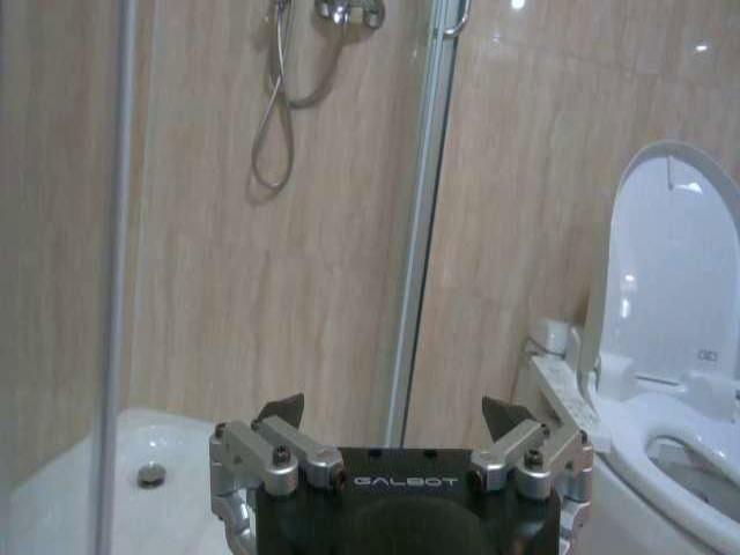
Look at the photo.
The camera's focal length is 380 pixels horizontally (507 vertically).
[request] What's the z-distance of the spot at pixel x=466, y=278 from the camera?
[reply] ~116.2 cm
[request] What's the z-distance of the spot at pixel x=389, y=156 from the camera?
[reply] ~112.5 cm
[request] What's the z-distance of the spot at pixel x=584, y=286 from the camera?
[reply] ~116.9 cm
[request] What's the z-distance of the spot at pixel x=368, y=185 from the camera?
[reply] ~112.7 cm
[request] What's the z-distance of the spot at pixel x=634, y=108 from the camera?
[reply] ~114.9 cm
